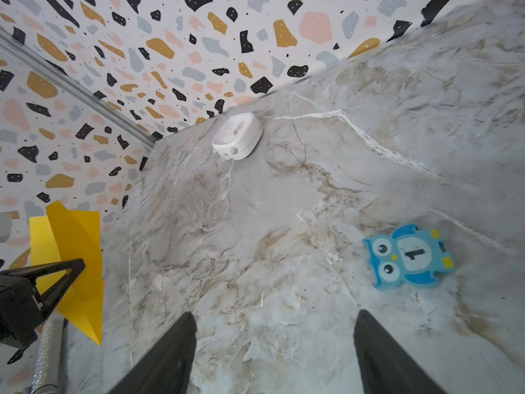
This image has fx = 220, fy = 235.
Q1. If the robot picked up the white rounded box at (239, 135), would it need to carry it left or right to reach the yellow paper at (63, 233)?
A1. left

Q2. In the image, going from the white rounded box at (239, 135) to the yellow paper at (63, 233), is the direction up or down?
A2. down

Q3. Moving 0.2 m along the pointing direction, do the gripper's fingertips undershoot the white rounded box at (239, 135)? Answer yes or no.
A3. yes

